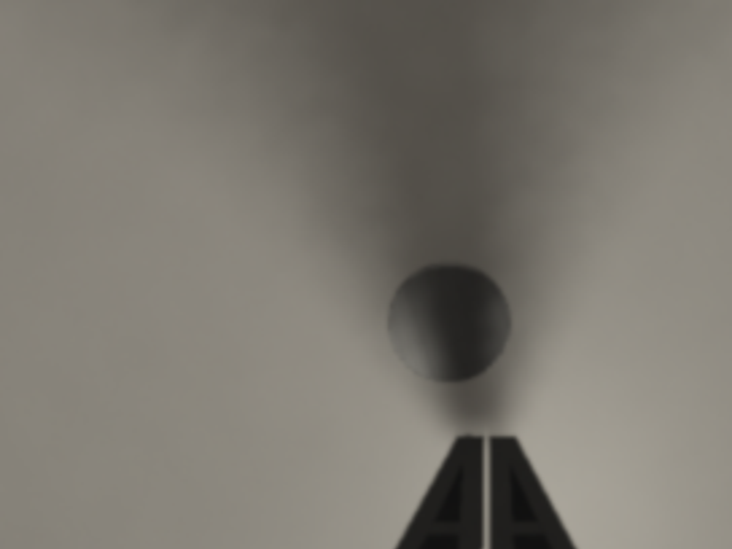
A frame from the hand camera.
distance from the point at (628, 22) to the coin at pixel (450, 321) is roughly 5.4 centimeters
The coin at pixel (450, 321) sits 17.4 centimeters from the camera.
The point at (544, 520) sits 13.5 centimeters from the camera.
